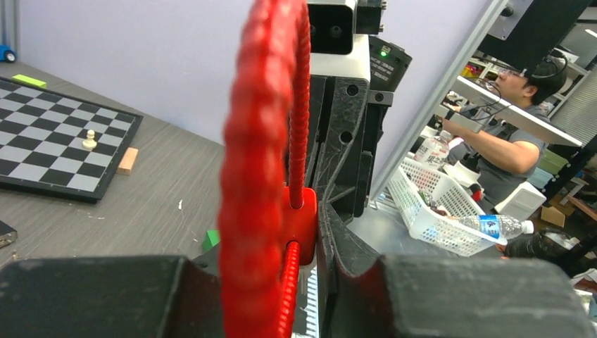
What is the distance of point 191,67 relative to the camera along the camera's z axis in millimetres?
763

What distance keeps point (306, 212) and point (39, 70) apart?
3.085 feet

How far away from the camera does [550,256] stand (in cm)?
251.2

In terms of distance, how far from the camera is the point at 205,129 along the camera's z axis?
0.83 meters

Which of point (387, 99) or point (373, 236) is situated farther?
point (373, 236)

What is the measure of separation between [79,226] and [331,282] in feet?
1.61

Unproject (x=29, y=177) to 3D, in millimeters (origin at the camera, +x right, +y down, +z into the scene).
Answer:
(-400, 12, 447)

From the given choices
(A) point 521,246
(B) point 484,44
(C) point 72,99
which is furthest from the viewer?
(A) point 521,246

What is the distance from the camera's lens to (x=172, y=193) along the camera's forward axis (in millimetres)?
578

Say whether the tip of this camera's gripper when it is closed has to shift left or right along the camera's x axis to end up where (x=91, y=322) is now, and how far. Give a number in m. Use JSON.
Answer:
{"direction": "left", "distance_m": 0.018}

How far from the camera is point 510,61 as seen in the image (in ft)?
2.59

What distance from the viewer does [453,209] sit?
37.57 inches

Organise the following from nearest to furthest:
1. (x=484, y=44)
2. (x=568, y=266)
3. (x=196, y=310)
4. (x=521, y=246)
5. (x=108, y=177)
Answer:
(x=196, y=310) < (x=108, y=177) < (x=484, y=44) < (x=568, y=266) < (x=521, y=246)

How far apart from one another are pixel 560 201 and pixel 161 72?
4.96 meters

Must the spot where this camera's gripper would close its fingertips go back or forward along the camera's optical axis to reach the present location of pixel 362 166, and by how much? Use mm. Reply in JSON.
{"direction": "forward", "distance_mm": 71}

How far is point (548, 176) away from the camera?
3.86m

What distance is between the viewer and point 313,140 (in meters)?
0.20

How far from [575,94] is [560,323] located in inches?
214.08

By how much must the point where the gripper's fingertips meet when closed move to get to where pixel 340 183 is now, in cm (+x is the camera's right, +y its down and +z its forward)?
(3.3, -0.9, 6.7)

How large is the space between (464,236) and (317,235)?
77.5cm

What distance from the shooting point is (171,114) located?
81.7 cm

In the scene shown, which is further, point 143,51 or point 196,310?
point 143,51

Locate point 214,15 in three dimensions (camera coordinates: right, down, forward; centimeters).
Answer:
(-19.7, -36.2, 70.8)

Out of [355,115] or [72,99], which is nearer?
[355,115]

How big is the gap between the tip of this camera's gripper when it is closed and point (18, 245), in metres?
0.43

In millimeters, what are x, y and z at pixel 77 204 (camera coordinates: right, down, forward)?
(-342, 54, 467)

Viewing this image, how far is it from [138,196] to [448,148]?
94.4 cm
